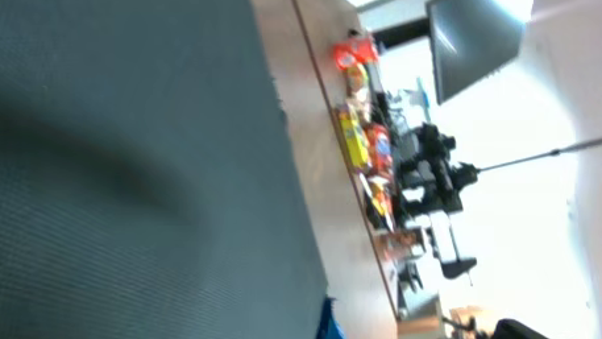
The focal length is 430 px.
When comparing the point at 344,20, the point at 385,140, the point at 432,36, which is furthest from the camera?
the point at 344,20

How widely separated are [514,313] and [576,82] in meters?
1.857

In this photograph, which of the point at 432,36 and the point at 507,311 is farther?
the point at 507,311

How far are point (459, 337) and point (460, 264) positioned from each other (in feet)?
3.169

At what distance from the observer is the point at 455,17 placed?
1428 mm

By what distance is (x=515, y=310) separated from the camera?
11.548 ft

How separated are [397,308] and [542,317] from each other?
307.8cm

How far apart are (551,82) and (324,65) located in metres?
2.820

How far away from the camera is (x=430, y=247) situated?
3.504ft

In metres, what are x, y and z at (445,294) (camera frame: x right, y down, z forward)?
(1.230, 1.069, 3.637)

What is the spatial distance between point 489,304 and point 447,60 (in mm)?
2717

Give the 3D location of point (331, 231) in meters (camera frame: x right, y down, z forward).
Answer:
(0.044, 0.091, 0.629)

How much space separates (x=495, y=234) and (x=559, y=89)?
117.5 cm

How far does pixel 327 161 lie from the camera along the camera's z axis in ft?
2.351

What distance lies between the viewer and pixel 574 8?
3008mm

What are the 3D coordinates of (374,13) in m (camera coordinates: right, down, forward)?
(0.358, -0.759, 2.141)

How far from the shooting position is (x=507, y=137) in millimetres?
3231

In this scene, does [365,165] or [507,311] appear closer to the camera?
[365,165]

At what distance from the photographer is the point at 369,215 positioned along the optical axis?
3.178 ft

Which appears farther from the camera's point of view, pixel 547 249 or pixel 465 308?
pixel 465 308

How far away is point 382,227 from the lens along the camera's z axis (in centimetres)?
108.1

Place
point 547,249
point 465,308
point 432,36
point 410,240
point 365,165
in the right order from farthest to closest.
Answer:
point 465,308, point 547,249, point 432,36, point 410,240, point 365,165

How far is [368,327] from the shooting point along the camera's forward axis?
697 mm
